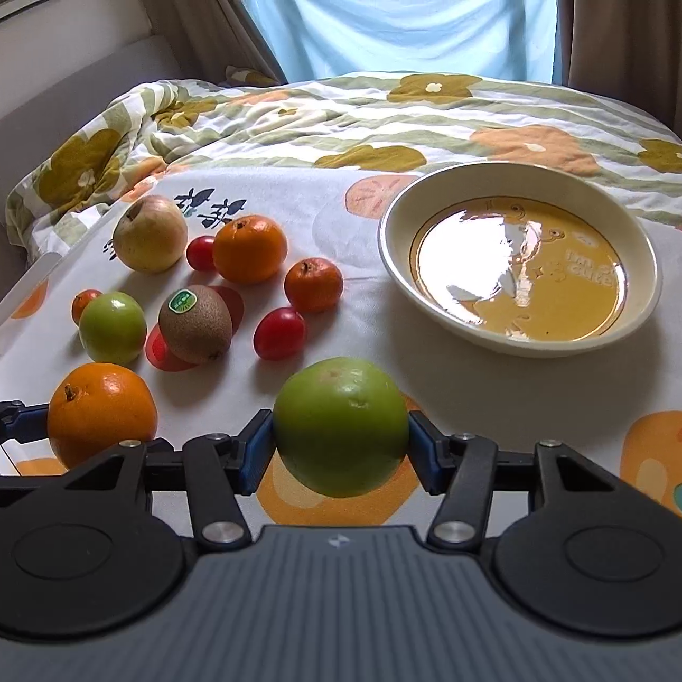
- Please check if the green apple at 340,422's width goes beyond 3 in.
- no
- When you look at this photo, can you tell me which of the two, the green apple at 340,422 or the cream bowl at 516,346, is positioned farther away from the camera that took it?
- It's the cream bowl.
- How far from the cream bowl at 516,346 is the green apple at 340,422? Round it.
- Around 0.11 m, point to point.
